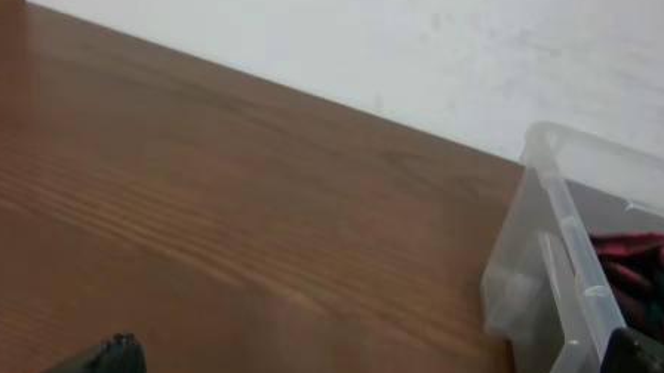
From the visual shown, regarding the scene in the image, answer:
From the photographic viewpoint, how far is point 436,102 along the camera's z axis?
0.589 m

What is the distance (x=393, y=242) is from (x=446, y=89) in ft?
0.827

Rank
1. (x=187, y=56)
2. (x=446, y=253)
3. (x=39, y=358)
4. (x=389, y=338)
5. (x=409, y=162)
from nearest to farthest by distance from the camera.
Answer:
1. (x=39, y=358)
2. (x=389, y=338)
3. (x=446, y=253)
4. (x=409, y=162)
5. (x=187, y=56)

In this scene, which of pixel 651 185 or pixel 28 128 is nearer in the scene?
pixel 651 185

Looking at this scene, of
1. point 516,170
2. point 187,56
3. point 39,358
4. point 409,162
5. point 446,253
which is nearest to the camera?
point 39,358

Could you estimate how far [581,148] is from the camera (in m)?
0.340

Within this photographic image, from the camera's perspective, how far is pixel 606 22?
49.7cm

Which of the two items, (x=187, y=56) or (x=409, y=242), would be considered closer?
(x=409, y=242)

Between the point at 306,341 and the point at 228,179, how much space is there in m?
0.177

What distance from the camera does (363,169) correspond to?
0.497 meters

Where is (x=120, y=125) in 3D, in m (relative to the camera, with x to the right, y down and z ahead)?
(-0.195, -0.057, 0.459)

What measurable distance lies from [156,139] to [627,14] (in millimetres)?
496

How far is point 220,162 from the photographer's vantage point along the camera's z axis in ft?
1.464

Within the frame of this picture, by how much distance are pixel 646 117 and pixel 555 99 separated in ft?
0.350

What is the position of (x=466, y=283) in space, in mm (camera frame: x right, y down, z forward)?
(109, 79, 385)

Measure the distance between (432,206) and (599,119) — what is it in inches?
9.93

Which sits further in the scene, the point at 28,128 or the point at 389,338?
the point at 28,128

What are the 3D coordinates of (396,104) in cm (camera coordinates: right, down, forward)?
(8.2, -10.3, 60.3)

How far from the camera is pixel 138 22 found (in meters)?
0.638

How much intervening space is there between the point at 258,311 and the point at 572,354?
19.3cm

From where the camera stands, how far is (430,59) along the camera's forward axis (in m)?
0.565

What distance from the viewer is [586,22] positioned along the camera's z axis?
503 mm

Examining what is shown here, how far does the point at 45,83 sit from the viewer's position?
1.613 feet
